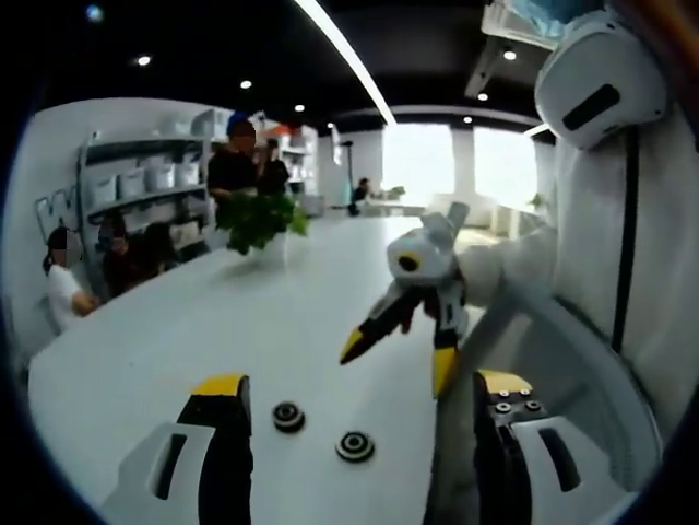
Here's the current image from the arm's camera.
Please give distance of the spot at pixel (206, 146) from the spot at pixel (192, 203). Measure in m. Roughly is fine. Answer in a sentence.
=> distance from the spot at pixel (206, 146) to the spot at pixel (192, 203) is roughly 0.80 m
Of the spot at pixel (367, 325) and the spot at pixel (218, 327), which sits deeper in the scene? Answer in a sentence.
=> Between the spot at pixel (367, 325) and the spot at pixel (218, 327), the greater distance from the camera belongs to the spot at pixel (218, 327).
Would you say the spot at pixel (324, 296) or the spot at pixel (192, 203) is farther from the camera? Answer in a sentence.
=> In this photo, of the spot at pixel (324, 296) and the spot at pixel (192, 203), the more distant one is the spot at pixel (192, 203).
